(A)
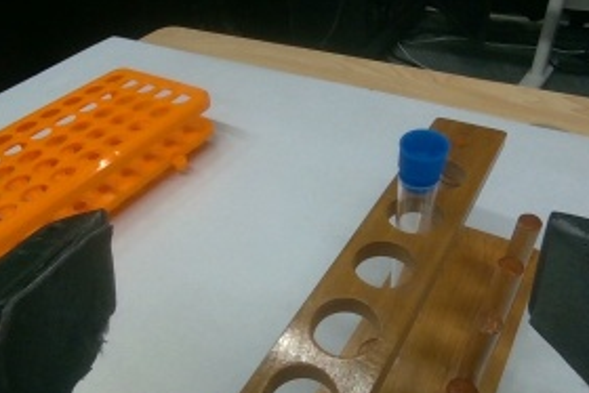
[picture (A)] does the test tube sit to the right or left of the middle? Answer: right
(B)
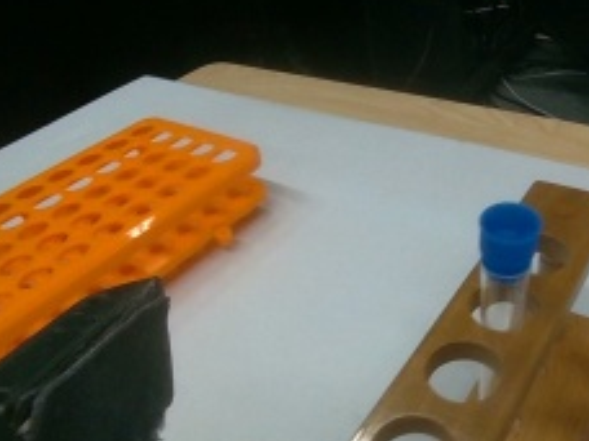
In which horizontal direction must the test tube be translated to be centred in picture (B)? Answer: left
